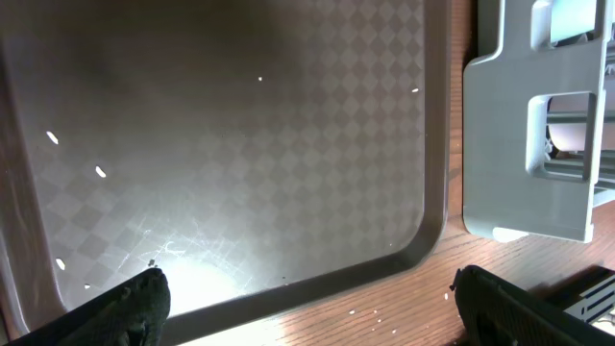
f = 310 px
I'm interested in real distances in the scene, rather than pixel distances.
**Point column 309, row 274 is how far from point column 384, row 239?**
0.07 meters.

**what is distance of point column 197, row 193 to the camera**
0.20 meters.

**How far from the camera would you say point column 384, row 239 is?**
0.27 meters.

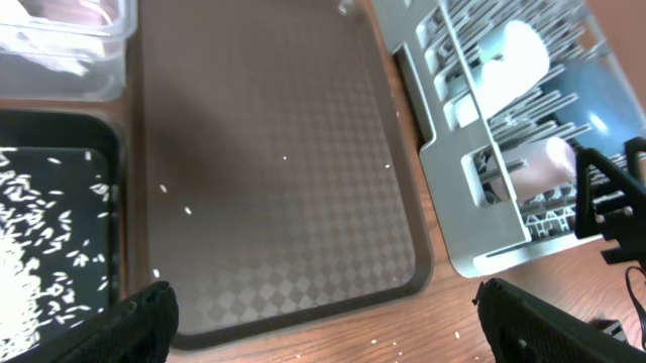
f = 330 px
**Point column 321, row 124 is how far from point column 329, row 129?**
0.01 meters.

**what is distance of point column 588, row 303 to the camera**
0.51 meters.

**How far from the camera would you say point column 155, row 148 is?**
0.29 meters.

